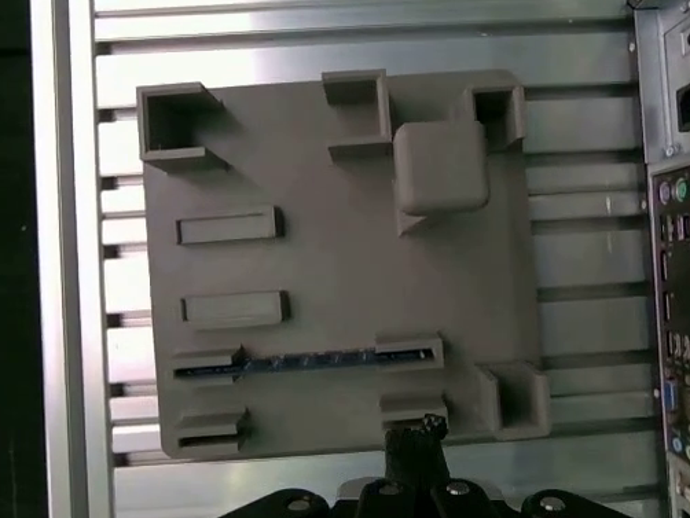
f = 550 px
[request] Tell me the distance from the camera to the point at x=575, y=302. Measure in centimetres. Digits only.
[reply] 31.2
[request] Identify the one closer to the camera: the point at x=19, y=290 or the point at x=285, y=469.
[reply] point at x=285, y=469
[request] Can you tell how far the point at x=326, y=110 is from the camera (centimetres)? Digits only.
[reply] 30.9
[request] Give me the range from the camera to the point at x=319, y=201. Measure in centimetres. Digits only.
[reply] 30.9
